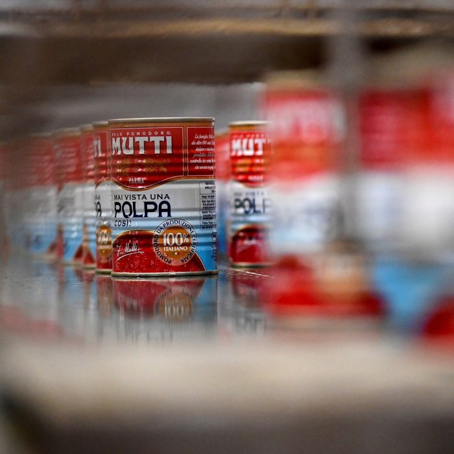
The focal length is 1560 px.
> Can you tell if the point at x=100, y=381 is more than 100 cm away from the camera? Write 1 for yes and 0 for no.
0
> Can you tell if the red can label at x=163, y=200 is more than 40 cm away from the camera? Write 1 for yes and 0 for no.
1
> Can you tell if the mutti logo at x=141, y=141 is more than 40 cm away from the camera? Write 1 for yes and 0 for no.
1
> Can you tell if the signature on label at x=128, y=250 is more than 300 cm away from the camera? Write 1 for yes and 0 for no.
0
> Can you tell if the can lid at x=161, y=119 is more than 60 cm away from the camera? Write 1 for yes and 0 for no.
1
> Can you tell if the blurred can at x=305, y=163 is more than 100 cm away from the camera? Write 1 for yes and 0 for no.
0
